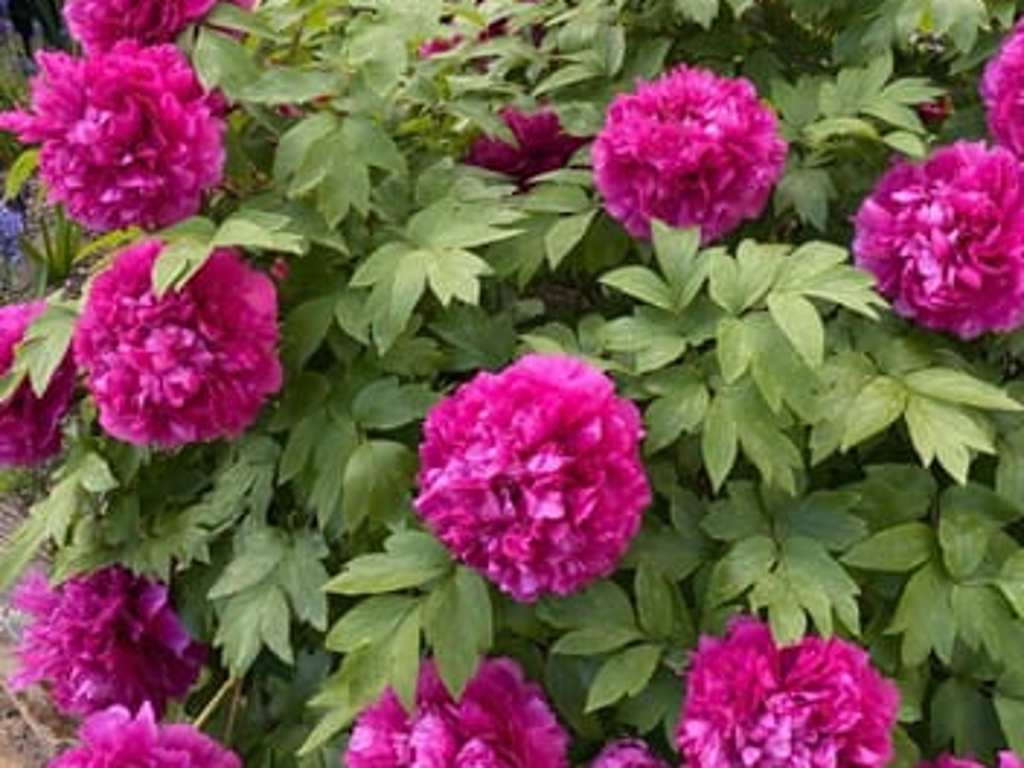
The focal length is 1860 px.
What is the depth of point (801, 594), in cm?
135.3
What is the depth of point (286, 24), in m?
1.554
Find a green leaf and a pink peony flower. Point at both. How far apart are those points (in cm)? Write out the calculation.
Green leaf: at (397, 565), depth ≈ 135.5 cm
Pink peony flower: at (533, 475), depth ≈ 129.6 cm
Difference in the image plane ≈ 12.9 cm
Depth difference = 135.5 − 129.6 = 5.9 cm
Straight-line distance = √(difference in the image plane² + depth difference²) = √(12.9² + 5.9²) = 14.2 cm
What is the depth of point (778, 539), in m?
1.407
